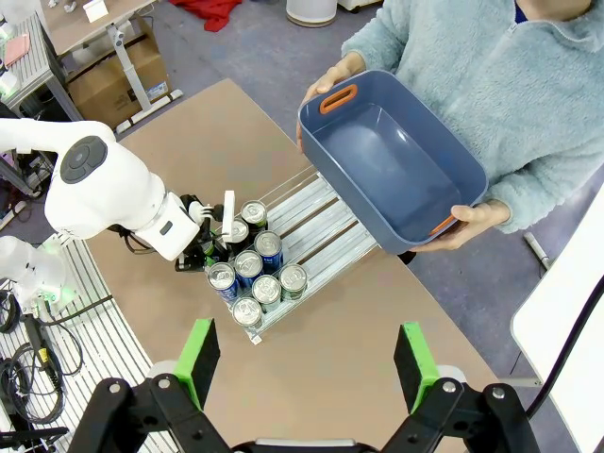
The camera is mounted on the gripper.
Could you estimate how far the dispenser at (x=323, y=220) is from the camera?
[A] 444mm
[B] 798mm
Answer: B
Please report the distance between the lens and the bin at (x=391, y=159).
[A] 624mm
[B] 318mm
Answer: A
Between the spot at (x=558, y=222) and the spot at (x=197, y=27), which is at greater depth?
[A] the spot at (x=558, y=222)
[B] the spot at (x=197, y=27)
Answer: B
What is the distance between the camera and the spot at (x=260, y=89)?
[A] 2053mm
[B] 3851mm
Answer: A
